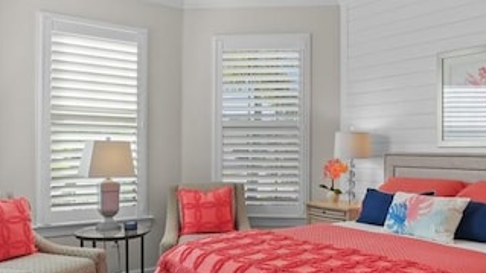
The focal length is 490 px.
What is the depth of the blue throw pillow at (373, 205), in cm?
362.1
